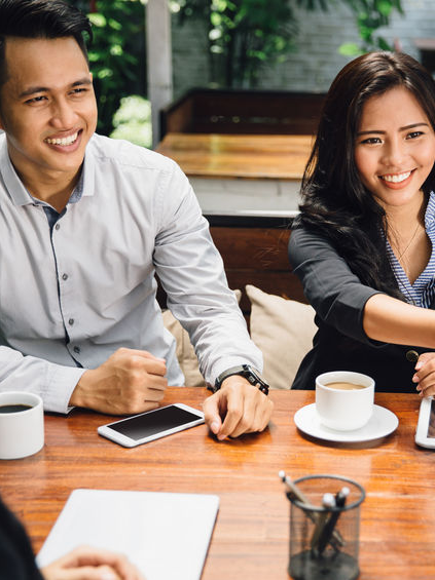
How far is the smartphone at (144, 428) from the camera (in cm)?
146.1
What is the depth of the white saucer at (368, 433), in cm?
144.7
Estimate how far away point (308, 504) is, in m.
1.017
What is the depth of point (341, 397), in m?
1.409
